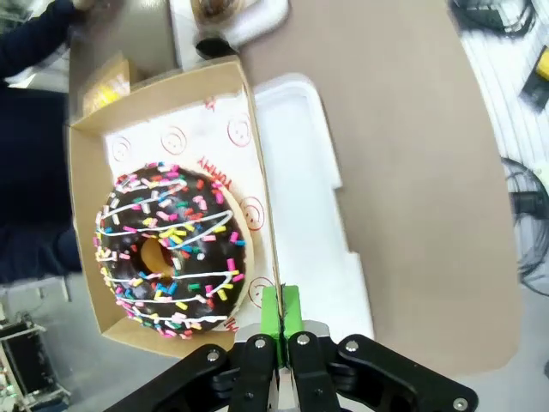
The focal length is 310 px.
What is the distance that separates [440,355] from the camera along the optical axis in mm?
423

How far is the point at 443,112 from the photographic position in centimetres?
39.4

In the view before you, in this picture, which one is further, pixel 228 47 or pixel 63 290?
pixel 63 290

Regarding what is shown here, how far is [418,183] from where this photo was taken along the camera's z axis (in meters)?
0.421

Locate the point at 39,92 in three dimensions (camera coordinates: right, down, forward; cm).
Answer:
(-57.9, -29.0, 57.1)

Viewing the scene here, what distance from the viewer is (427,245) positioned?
0.423 meters

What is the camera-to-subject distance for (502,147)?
472mm

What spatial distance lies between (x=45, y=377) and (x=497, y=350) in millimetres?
5213

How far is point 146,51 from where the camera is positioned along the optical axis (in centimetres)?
36.2

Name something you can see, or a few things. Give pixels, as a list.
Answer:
- sprinkled chocolate donut (166,245)
- cardboard box (89,197)

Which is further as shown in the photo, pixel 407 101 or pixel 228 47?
pixel 228 47

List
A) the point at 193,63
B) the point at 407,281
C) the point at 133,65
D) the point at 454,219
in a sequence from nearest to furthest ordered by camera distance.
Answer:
the point at 133,65 → the point at 454,219 → the point at 407,281 → the point at 193,63

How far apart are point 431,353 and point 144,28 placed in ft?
2.197

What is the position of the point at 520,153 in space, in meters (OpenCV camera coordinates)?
(0.474, -0.109, 0.456)

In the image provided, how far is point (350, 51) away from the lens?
1.446ft

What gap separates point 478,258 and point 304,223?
28.3cm

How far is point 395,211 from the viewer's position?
0.439 meters

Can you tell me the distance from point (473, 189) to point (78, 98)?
652 millimetres
